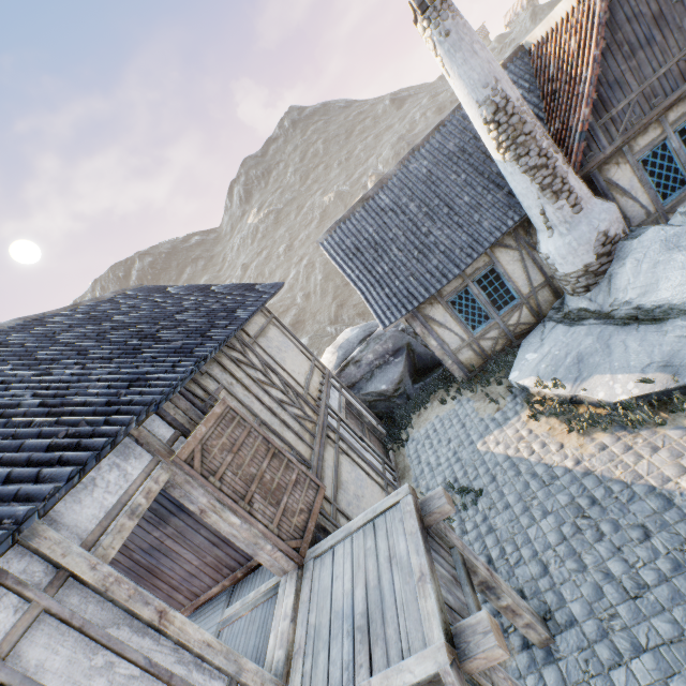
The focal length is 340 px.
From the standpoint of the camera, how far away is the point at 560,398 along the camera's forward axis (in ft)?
24.1

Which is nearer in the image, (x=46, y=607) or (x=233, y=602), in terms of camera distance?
(x=46, y=607)

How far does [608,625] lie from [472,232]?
7.94m

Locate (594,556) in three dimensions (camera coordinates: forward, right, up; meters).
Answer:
(5.00, 3.67, -3.12)

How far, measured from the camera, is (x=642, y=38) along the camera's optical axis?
696 centimetres

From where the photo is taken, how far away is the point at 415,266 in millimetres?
9453

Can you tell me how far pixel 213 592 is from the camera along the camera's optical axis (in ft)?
18.5

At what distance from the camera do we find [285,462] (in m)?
5.18

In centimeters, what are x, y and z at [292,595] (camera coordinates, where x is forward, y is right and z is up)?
(417, -62, -307)

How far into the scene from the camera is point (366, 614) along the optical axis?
10.9 feet

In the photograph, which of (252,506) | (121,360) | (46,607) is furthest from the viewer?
(121,360)

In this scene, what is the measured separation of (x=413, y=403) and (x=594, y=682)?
774 centimetres

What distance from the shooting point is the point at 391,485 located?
8.66 meters

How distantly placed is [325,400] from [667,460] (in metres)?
6.53

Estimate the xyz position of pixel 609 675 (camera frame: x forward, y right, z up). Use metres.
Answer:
(4.05, 3.15, -3.93)

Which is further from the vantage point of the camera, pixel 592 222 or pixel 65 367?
pixel 592 222

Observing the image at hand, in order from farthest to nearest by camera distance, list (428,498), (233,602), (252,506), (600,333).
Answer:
(600,333) > (233,602) > (252,506) > (428,498)

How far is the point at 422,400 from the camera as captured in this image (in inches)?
432

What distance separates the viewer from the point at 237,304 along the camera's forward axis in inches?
314

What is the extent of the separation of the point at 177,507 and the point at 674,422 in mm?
7939

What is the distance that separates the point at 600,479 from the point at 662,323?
3.33 m

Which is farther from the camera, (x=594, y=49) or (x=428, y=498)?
(x=594, y=49)

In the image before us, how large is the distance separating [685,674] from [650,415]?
11.5 ft
